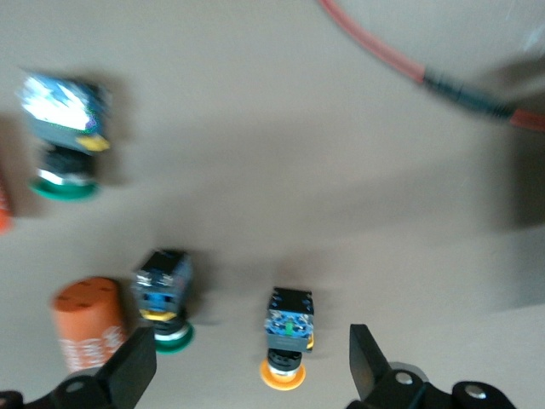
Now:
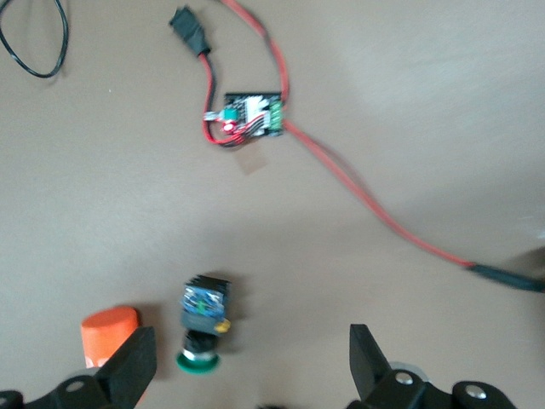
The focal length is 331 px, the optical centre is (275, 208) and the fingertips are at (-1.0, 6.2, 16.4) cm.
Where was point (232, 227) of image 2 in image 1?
out of view
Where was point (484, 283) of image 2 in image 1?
[438, 105]
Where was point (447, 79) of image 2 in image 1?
out of view
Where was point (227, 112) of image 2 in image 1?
out of view
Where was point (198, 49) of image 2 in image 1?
out of view
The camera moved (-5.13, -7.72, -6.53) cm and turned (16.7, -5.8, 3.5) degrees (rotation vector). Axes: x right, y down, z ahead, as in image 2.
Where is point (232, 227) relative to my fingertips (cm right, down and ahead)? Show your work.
Match in image 1: out of view, so can't triangulate
Depth: about 29.4 cm
Right of the camera = (x - centre x) * depth / focal length = (232 - 275) * 29.4 / 331 = -3.8 cm
Down from the camera = (y - centre y) * depth / focal length = (227 - 208) * 29.4 / 331 = 1.7 cm
Offset = (right, down, depth) - fingertips = (-3.8, 1.7, 29.4) - (-1.0, 6.2, 16.4) = (-2.8, -4.5, 13.0) cm
Is that point where the fingertips would close? no
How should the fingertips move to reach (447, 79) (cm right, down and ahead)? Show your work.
Match in image 1: out of view, so can't triangulate
Depth: about 25.2 cm
Right of the camera: about 13.3 cm
Down from the camera: about -9.9 cm
Offset = (right, down, depth) - fingertips = (13.3, -9.9, 25.2) - (-1.0, 6.2, 16.4) = (14.3, -16.1, 8.8) cm
Is that point where the fingertips would close? no
